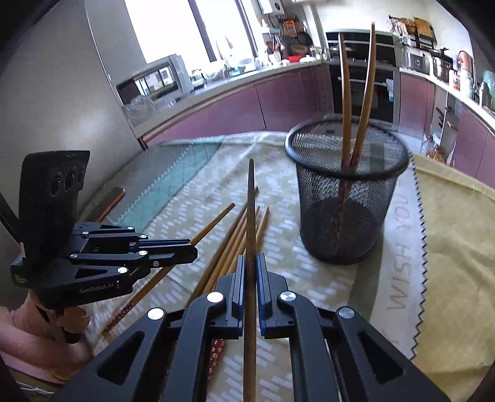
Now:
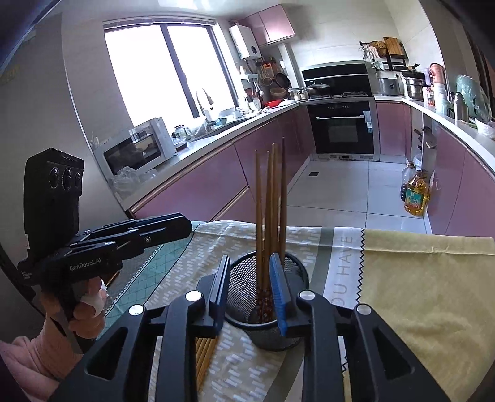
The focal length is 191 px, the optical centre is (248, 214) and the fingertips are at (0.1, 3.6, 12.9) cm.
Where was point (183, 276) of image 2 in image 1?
[207, 184]
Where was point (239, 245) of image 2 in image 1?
[277, 152]
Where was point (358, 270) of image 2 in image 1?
[413, 185]
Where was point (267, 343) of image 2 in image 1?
[332, 250]
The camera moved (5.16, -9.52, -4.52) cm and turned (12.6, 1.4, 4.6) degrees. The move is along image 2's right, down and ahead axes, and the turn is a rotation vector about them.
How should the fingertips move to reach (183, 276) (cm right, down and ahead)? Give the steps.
In image 1: (207, 184)
Lens distortion: too large to triangulate
Depth ≈ 33.1 cm
Right of the camera ≈ -12.3 cm
Down from the camera ≈ 11.8 cm
Offset = (right, down, depth) − fingertips = (-12.3, 11.8, 33.1) − (0.1, 3.6, 12.9) = (-12.4, 8.2, 20.2) cm
Is that point where the fingertips would close? no
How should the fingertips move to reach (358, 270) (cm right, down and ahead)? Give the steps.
In image 1: (413, 185)
Lens distortion: too large to triangulate
Depth ≈ 23.0 cm
Right of the camera ≈ 15.5 cm
Down from the camera ≈ 8.0 cm
Offset = (right, down, depth) − fingertips = (15.5, 8.0, 23.0) − (0.1, 3.6, 12.9) = (15.4, 4.4, 10.1) cm
Is that point where the fingertips would close? no
